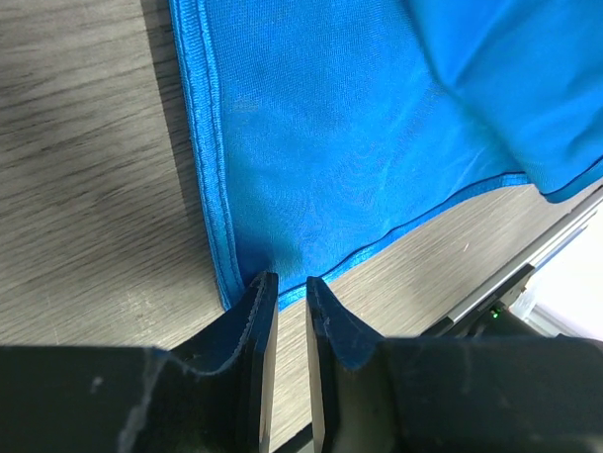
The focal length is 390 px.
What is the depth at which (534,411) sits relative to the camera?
1.18 inches

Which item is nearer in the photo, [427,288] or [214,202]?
[214,202]

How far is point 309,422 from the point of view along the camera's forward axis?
293mm

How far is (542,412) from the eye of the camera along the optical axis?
3.0 centimetres

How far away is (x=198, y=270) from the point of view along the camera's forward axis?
0.13 metres

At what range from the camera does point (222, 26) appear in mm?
89

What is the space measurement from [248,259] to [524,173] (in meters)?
0.20

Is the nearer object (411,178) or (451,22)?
(451,22)

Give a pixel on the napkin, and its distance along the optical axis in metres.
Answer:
[357,132], 0.140 metres

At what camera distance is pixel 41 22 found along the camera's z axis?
0.07 m

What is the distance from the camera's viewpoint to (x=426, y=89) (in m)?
0.15

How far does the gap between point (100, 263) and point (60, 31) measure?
0.189ft

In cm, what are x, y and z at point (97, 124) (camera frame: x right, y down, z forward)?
(-4.5, -2.3, 8.5)

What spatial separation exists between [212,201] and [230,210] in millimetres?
10

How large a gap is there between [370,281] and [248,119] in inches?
5.47

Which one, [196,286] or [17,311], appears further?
[196,286]

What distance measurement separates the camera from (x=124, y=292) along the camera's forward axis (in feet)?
0.38

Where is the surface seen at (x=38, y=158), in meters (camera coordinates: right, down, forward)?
(-0.056, -0.014, 0.081)
